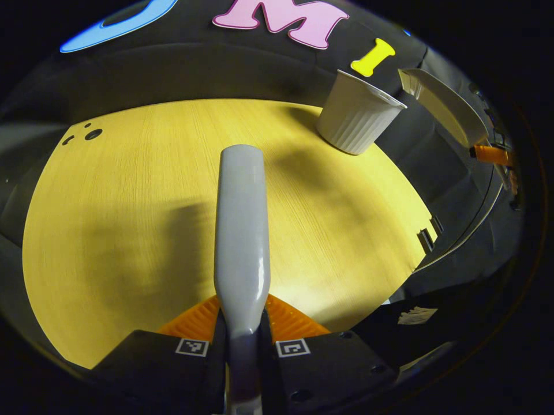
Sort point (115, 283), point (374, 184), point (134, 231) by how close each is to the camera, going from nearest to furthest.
point (115, 283) → point (134, 231) → point (374, 184)

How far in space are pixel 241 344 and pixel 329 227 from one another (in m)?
0.235

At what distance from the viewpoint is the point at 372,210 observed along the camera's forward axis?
0.348 meters

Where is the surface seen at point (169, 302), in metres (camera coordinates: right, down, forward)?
(-0.113, 0.121, 0.153)

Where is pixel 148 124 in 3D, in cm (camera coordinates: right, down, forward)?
(-27.9, -22.2, 30.3)

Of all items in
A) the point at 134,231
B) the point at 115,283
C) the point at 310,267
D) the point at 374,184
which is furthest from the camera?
the point at 374,184

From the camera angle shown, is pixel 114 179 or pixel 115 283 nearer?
pixel 115 283

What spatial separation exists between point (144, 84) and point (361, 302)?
0.682m

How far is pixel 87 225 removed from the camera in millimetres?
151

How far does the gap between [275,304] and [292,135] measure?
1.345 ft

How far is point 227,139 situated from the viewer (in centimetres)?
33.5

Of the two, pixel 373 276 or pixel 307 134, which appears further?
pixel 307 134

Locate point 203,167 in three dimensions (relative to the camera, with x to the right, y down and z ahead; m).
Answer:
(-0.117, -0.075, 0.274)

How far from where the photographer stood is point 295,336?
77 mm

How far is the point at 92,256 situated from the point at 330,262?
1.080 feet

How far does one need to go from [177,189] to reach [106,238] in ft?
0.431

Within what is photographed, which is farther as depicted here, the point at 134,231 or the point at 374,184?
the point at 374,184

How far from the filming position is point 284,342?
0.219ft

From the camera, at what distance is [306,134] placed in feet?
1.449

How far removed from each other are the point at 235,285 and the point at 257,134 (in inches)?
14.48

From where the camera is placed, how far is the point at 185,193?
23.6 centimetres

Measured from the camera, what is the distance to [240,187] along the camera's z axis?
12.2 cm

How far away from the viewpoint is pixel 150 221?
196 millimetres
